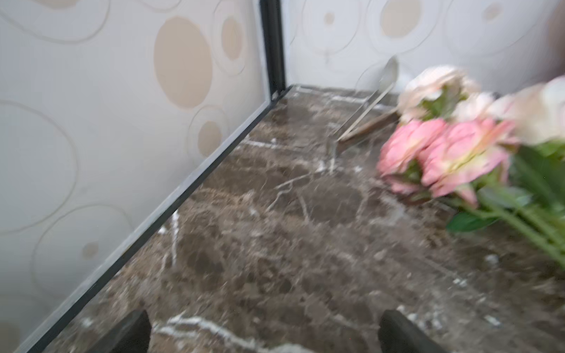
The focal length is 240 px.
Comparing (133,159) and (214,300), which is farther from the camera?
(133,159)

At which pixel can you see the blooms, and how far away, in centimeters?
(449,154), 20.5 centimeters

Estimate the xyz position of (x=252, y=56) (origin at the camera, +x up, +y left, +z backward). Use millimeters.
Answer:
(211, 59, -458)

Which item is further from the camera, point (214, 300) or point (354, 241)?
point (354, 241)

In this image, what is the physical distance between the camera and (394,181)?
25.5 centimetres

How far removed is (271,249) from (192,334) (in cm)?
9.1

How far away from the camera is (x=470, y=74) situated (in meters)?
0.400

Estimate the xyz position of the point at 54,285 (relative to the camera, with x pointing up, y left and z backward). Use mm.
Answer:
(-107, 238, -221)

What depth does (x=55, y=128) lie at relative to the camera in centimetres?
20.0

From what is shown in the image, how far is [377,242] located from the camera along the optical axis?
218 millimetres

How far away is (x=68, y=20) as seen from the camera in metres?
0.196

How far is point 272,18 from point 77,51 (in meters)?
0.329

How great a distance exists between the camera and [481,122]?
20.8 cm

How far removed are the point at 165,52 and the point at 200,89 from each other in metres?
0.070

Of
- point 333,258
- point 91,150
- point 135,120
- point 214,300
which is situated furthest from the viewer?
point 135,120

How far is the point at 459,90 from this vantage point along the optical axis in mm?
268

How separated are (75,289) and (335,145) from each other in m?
0.353

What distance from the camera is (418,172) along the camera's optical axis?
23.5cm
